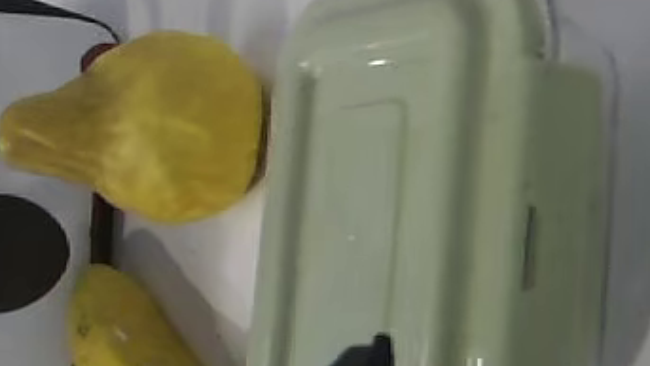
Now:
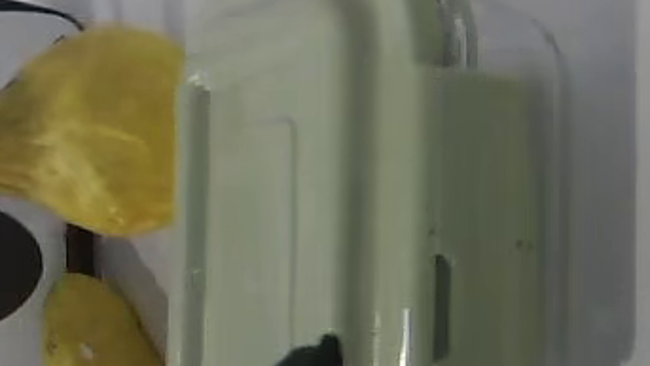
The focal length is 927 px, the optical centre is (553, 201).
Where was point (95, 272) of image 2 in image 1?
[116, 265]
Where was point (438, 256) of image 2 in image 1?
[532, 208]
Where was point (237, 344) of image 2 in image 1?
[334, 289]
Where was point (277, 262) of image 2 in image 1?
[382, 217]
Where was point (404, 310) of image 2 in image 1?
[501, 249]
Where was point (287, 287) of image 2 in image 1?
[390, 236]
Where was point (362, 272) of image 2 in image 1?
[466, 220]
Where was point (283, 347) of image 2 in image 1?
[384, 287]
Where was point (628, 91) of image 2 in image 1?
out of view
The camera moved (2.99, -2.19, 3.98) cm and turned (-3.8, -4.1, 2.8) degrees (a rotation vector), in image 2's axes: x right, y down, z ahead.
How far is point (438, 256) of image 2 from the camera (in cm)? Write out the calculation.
Same point in image 1: (532, 208)
Lens distortion: small
Corrected for the turn = (532, 208) rotated by (3.8, 4.1, -2.8) degrees = (597, 146)
Parallax in x = 597 − 438 = 159 px
Pixels from centre = 597 − 553 = 44 px
Depth = (focal length × move right − pixels from centre × move ahead) / parallax = (927 × 2.99 − 44 × 3.98) / 159 = (2771.73 − 175.12) / 159 = 2596.61 / 159 = 16.3 cm
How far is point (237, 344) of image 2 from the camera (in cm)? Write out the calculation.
Same point in image 1: (334, 289)
Lens distortion: small
Corrected for the turn = (334, 289) rotated by (3.8, 4.1, -2.8) degrees = (407, 235)
Parallax in x = 407 − 237 = 170 px
Pixels from centre = 407 − 553 = -146 px
Depth = (focal length × move right − pixels from centre × move ahead) / parallax = (927 × 2.99 − (-146) × 3.98) / 170 = (2771.73 − (-581.08)) / 170 = 3352.81 / 170 = 19.7 cm
